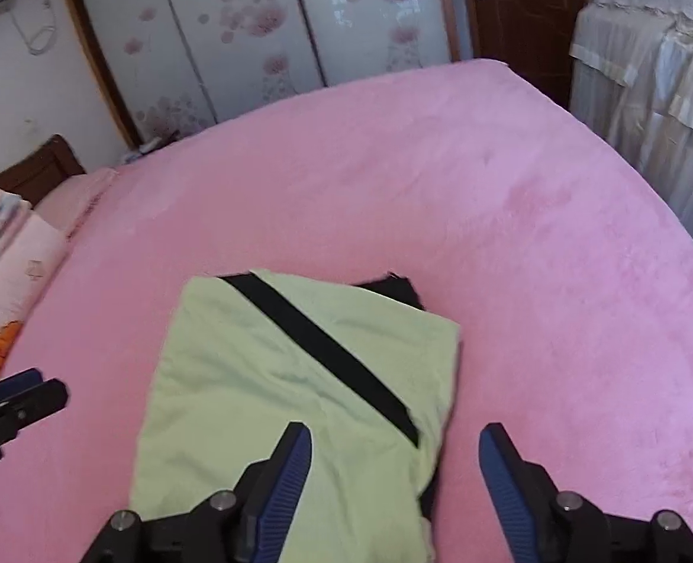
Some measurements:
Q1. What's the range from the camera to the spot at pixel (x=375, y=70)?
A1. 1763 mm.

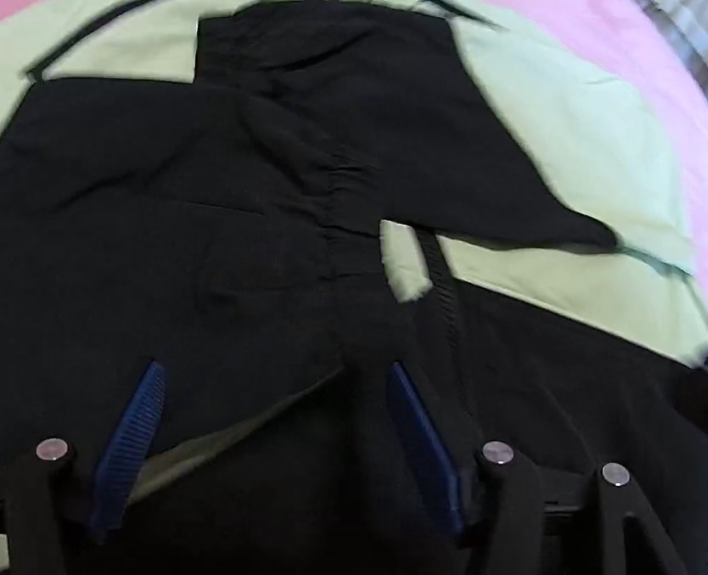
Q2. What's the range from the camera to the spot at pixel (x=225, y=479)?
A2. 125 mm.

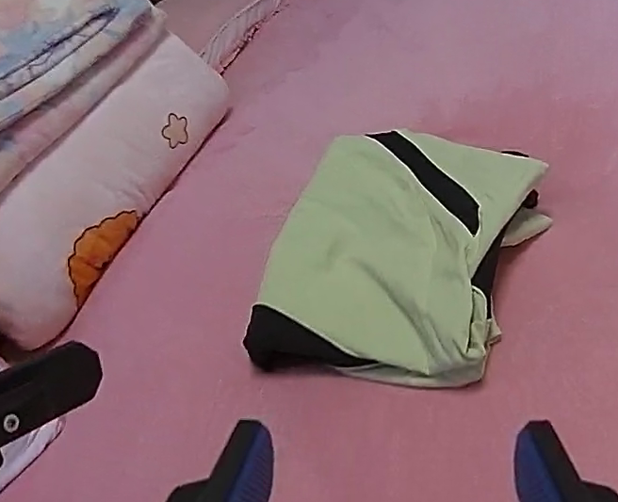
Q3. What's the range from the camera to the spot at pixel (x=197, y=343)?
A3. 677 mm.

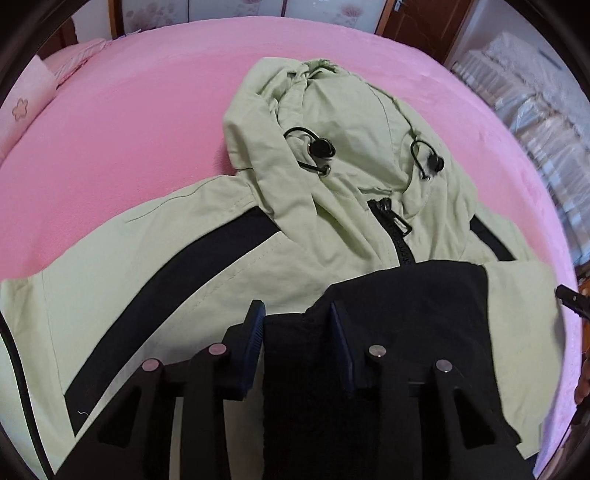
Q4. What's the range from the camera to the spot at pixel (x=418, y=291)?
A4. 128 mm.

